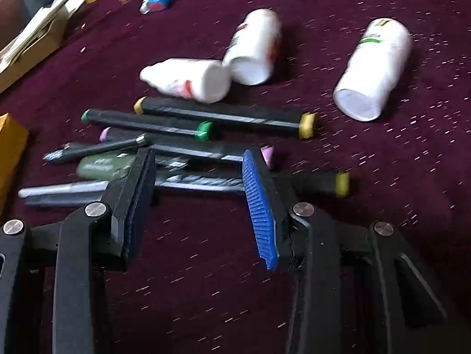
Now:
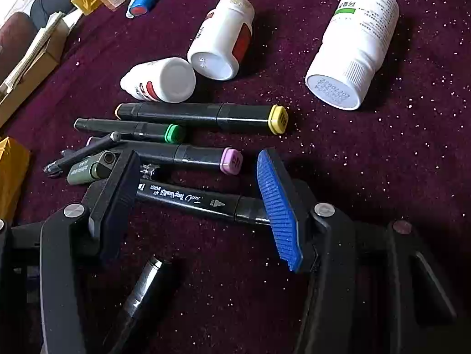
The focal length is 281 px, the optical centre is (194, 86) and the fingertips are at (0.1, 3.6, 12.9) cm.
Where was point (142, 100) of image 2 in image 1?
[169, 95]
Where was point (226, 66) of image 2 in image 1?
[258, 73]
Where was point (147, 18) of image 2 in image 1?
[165, 15]
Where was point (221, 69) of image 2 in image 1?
[252, 75]
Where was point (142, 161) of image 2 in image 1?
[172, 155]
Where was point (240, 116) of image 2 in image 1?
[273, 120]
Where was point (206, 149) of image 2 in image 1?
[240, 147]
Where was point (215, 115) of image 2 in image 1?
[250, 117]
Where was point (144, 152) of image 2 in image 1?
[174, 146]
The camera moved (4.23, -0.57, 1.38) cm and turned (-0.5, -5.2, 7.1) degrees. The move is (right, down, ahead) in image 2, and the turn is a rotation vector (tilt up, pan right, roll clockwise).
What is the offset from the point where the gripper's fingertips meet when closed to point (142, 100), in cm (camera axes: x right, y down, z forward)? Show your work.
In image 1: (169, 95)
Lens distortion: small
Without the rotation = (169, 95) rotated by (0.5, 5.2, -7.1) degrees = (196, 94)
Parallax in x = 196 − 142 = 54 px
Pixels from centre = 196 − 194 = 2 px
Depth = (focal length × move right − pixels from centre × move ahead) / parallax = (281 × 4.23 − 2 × 1.38) / 54 = (1188.63 − 2.76) / 54 = 1185.87 / 54 = 22.0 cm
Right of the camera = (x − centre x) × depth / focal length = (142 − 194) × 22.0 / 281 = -4.1 cm
Down from the camera = (y − centre y) × depth / focal length = (100 − 86) × 22.0 / 281 = 1.1 cm
Offset = (right, down, depth) − fingertips = (-4.1, 1.1, 22.0) − (0.1, 3.6, 12.9) = (-4.2, -2.5, 9.1) cm
Between the fingers? no
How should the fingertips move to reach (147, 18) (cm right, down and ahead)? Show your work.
In image 1: (165, 15)
Lens distortion: small
Without the rotation = (165, 15) rotated by (0.5, 5.2, -7.1) degrees = (182, 15)
Parallax in x = 182 − 147 = 35 px
Pixels from centre = 182 − 194 = -12 px
Depth = (focal length × move right − pixels from centre × move ahead) / parallax = (281 × 4.23 − (-12) × 1.38) / 35 = (1188.63 − (-16.56)) / 35 = 1205.19 / 35 = 34.4 cm
Right of the camera ≈ -6.0 cm
Down from the camera ≈ -8.6 cm
Offset = (right, down, depth) − fingertips = (-6.0, -8.6, 34.4) − (0.1, 3.6, 12.9) = (-6.1, -12.2, 21.5) cm
Between the fingers? no
